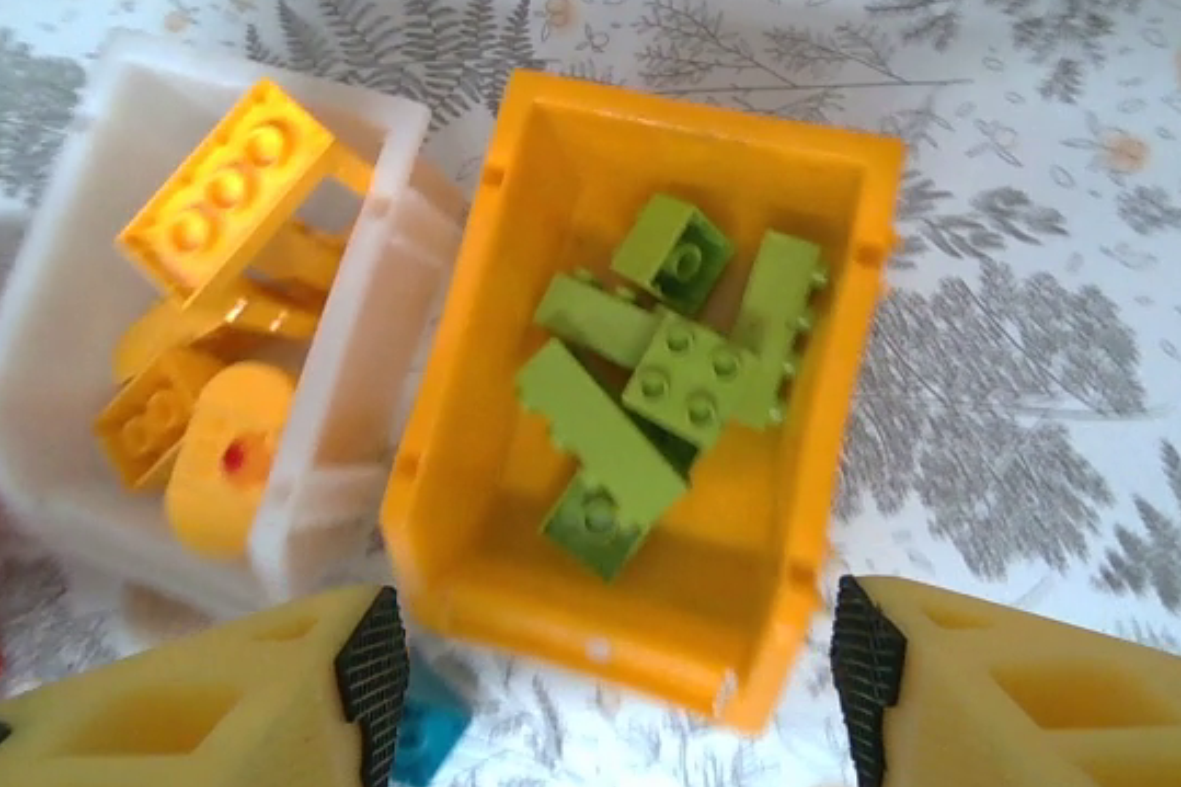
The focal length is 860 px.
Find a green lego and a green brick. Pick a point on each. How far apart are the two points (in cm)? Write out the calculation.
Green lego: at (673, 253), depth: about 29.3 cm
Green brick: at (686, 384), depth: about 26.1 cm
Difference in the image plane: about 4.2 cm
Depth difference = 29.3 - 26.1 = 3.2 cm
Total distance = sqrt(difference in the image plane^2 + depth difference^2) = sqrt(4.2^2 + 3.2^2) = 5.3 cm
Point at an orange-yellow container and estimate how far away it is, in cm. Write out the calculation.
Location: (697, 625)
Edges: (579, 669), (692, 106)
Span in the image = sqrt((692 - 579)^2 + (669 - 106)^2) = 574 px
Physical span: about 17.8 cm
Distance from the camera = focal length * physical span / span in the image = 860 * 17.8 / 574 = 26.7 cm
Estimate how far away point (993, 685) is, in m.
0.067
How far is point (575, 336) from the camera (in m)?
0.287
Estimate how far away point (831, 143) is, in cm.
24.2
